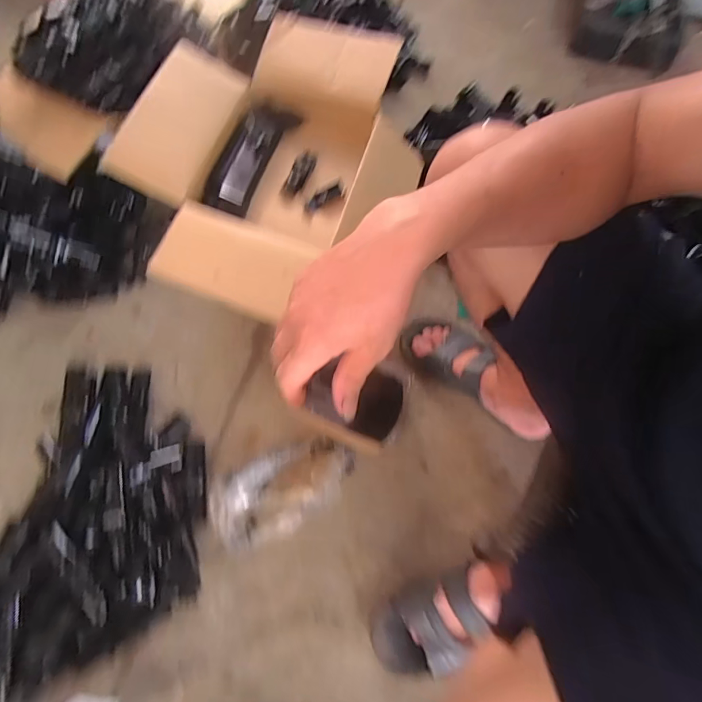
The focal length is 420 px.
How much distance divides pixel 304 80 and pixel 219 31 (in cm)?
30.9

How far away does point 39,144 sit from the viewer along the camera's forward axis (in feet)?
2.441

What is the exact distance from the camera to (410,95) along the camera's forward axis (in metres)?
1.009

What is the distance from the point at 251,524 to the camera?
64.8cm

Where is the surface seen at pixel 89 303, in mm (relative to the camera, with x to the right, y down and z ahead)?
(-497, -94, 778)

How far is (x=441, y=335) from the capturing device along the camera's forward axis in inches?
30.01

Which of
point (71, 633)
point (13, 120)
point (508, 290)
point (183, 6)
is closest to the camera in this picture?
point (508, 290)

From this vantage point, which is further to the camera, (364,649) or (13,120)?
(13,120)

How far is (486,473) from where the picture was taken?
708 mm

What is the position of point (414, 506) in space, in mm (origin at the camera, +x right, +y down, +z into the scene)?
(102, 248, 686)

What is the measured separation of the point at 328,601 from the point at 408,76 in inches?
43.55

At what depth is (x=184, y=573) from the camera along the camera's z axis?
0.621m

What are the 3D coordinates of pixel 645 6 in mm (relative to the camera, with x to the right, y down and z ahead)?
(732, -860, 1013)

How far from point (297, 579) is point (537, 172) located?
0.627 m

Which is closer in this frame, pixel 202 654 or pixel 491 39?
pixel 202 654

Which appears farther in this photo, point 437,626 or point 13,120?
point 13,120

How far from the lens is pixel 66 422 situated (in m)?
0.685

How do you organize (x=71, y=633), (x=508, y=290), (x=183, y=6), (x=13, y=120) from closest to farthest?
(x=508, y=290), (x=71, y=633), (x=13, y=120), (x=183, y=6)

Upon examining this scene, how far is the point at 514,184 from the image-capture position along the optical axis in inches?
11.91

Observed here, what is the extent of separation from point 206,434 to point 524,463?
1.760 feet

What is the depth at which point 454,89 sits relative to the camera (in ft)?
3.422

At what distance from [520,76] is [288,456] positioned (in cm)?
109.8

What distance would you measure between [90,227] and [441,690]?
948 millimetres
